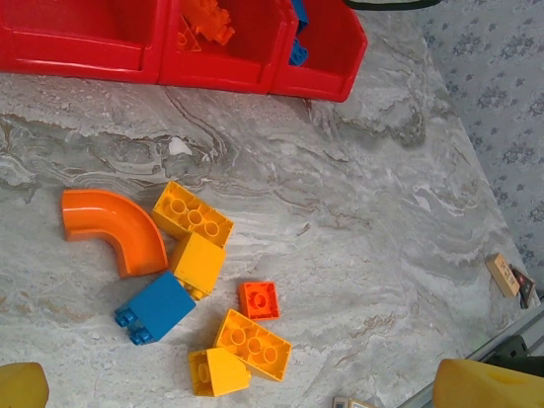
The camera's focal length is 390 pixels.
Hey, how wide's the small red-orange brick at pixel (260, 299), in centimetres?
Roughly 3.4 cm.
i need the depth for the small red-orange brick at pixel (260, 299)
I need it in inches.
Roughly 12.9 in.
